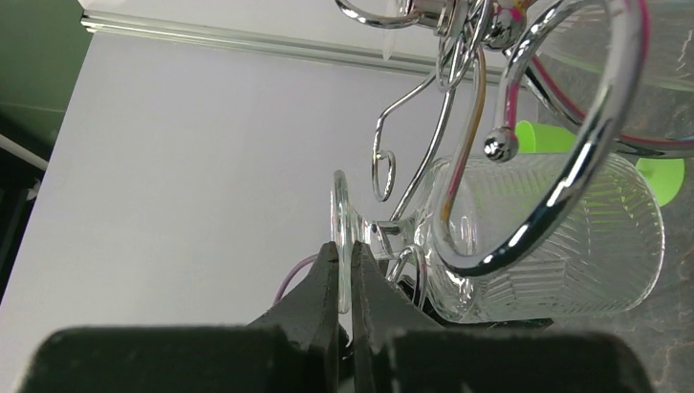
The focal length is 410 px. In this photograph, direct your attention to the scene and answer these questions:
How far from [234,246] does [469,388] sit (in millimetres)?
772

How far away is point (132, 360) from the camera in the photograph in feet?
0.107

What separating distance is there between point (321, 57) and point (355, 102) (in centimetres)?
11.8

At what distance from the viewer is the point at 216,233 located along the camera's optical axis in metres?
0.771

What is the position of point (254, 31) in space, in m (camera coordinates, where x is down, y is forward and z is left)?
(-0.338, 0.852, 0.188)

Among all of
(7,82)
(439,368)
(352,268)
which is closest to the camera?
(439,368)

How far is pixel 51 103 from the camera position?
5.436 ft

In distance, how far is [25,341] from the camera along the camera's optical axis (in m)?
0.703

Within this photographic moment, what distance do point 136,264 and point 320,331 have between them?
30.69 inches

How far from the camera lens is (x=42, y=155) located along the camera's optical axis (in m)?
2.082

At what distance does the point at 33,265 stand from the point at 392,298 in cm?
86.8

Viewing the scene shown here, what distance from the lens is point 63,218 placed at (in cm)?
76.2

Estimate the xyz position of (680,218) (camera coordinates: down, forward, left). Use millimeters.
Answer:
(23, 425, -350)

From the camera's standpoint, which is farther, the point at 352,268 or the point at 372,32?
the point at 372,32

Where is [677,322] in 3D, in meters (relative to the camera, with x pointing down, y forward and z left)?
(0.129, 0.411, -0.337)

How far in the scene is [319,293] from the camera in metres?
0.097

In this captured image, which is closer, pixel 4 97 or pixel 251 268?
pixel 251 268

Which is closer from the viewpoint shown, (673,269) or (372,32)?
(673,269)

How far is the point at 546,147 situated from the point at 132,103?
30.20 inches

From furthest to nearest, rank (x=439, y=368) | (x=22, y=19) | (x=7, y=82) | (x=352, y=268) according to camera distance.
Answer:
1. (x=7, y=82)
2. (x=22, y=19)
3. (x=352, y=268)
4. (x=439, y=368)

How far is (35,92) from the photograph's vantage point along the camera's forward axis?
160.6 centimetres

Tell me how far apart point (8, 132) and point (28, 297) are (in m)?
1.596

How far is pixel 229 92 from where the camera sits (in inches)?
33.46
